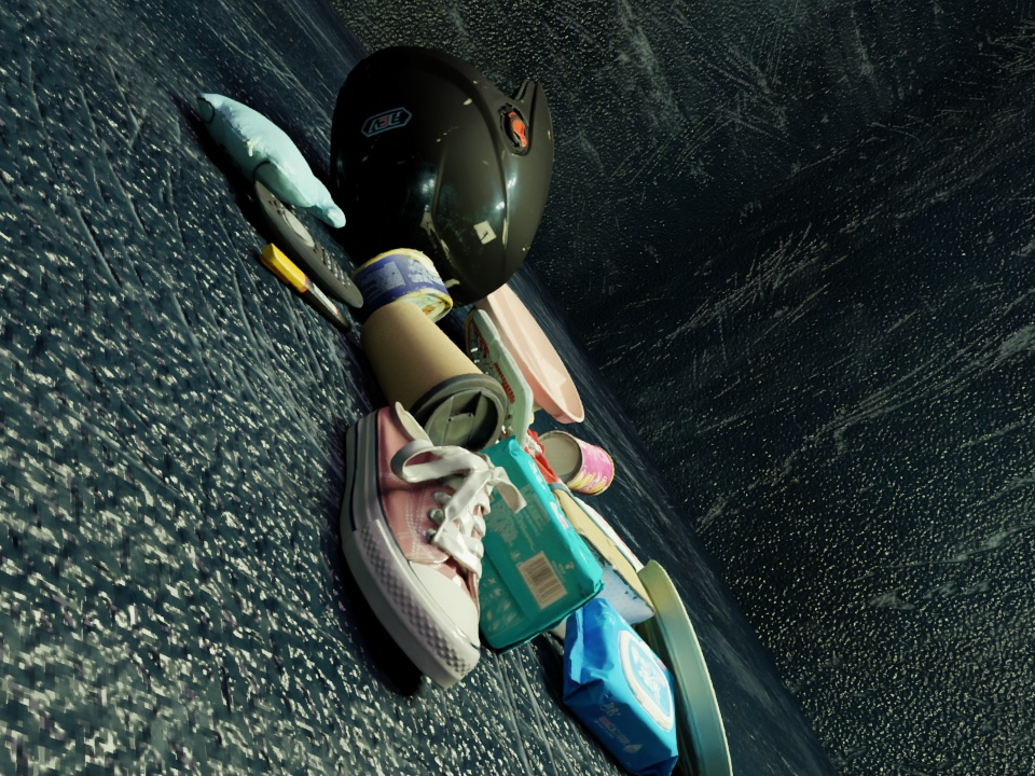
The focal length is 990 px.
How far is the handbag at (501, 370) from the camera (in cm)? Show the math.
Opposite edges: (469, 312), (529, 428)
True span across the view: about 17.8 cm
Span in pixels = sqrt((529 - 469)^2 + (428 - 312)^2) = 131 px
Distance from the camera = focal length * true span / span in pixels = 990 * 17.8 / 131 = 134.5 cm
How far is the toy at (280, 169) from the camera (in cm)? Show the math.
Opposite edges: (222, 95), (334, 228)
True span across the view: about 14.9 cm
Span in pixels = sqrt((334 - 222)^2 + (228 - 95)^2) = 174 px
Distance from the camera = focal length * true span / span in pixels = 990 * 14.9 / 174 = 84.8 cm
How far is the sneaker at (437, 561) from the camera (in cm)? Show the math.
Opposite edges: (421, 425), (421, 672)
True span across the view: about 15.2 cm
Span in pixels = 672 - 425 = 247 px
Distance from the camera = focal length * true span / span in pixels = 990 * 15.2 / 247 = 60.9 cm
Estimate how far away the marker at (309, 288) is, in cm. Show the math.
Opposite edges: (262, 248), (348, 330)
True span across the view: about 9.5 cm
Span in pixels = sqrt((348 - 262)^2 + (330 - 248)^2) = 119 px
Distance from the camera = focal length * true span / span in pixels = 990 * 9.5 / 119 = 79.0 cm
